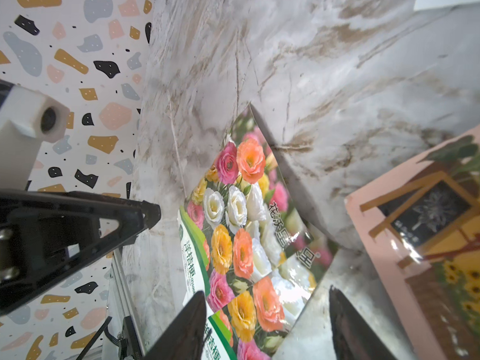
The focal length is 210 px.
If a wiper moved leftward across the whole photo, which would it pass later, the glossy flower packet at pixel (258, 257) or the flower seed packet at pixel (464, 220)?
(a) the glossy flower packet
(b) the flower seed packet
(a)
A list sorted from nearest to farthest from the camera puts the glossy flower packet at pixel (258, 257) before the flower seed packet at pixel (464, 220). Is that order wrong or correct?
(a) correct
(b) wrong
(b)
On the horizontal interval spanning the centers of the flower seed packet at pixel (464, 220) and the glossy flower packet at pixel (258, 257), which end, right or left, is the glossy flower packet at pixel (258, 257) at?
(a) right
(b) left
(b)
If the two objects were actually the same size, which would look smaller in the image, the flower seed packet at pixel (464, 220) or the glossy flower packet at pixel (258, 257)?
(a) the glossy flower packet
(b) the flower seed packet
(a)
